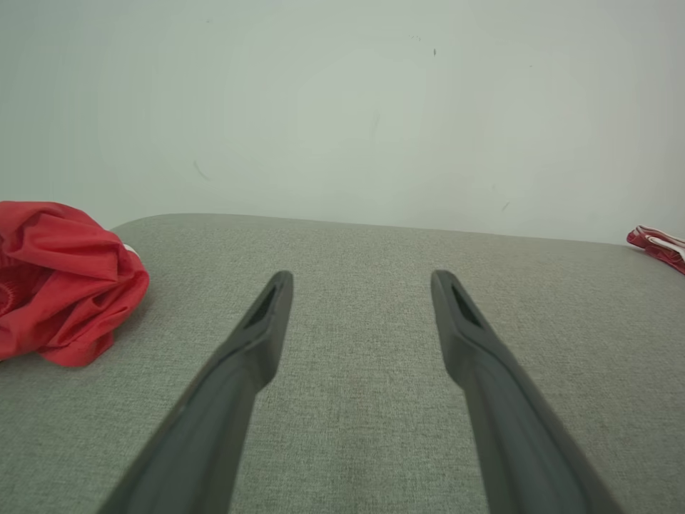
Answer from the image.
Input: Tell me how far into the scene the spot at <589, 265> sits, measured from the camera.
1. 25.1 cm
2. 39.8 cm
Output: 2
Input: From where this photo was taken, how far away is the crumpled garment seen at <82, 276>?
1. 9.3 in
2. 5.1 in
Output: 1
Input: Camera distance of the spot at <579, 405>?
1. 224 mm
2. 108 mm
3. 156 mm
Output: 1
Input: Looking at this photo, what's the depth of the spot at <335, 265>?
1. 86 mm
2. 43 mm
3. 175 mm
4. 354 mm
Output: 4
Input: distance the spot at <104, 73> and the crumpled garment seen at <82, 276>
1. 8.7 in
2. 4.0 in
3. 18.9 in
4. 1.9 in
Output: 3
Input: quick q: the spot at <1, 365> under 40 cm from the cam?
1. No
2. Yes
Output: 2
